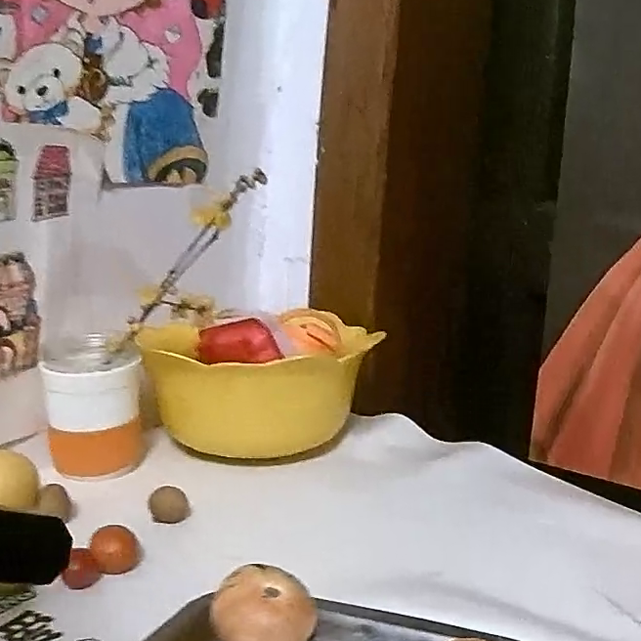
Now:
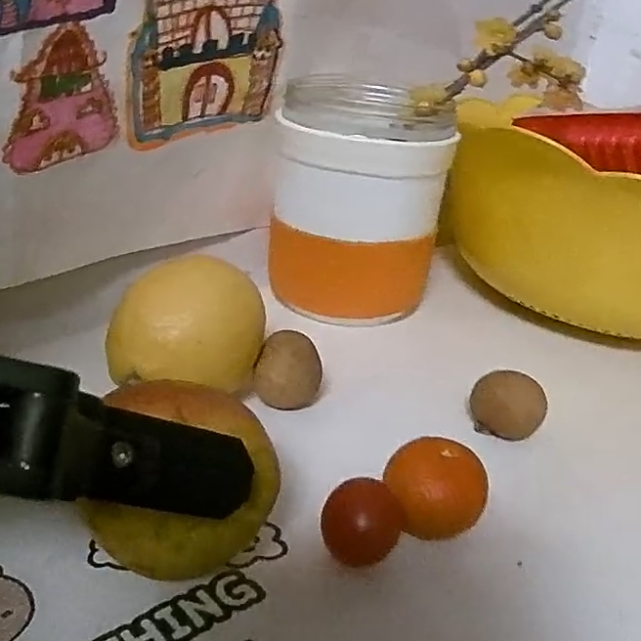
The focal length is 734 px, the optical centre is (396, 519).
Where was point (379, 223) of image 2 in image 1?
[101, 419]
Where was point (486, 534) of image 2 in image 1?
[147, 568]
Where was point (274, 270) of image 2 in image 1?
[52, 453]
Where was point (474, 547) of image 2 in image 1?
[141, 574]
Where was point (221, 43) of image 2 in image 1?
[5, 327]
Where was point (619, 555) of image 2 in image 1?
[216, 563]
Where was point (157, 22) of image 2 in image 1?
out of view
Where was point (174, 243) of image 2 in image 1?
out of view
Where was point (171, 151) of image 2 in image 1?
out of view
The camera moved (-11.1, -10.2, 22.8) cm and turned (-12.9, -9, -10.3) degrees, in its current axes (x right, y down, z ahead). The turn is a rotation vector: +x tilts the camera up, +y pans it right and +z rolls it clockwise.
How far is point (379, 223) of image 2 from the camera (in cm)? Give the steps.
Same point in image 1: (101, 419)
Lens distortion: too large to triangulate
Estimated depth ≈ 29.9 cm
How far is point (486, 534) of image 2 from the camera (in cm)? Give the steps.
Same point in image 1: (147, 568)
Lens distortion: too large to triangulate
Estimated depth ≈ 23.4 cm
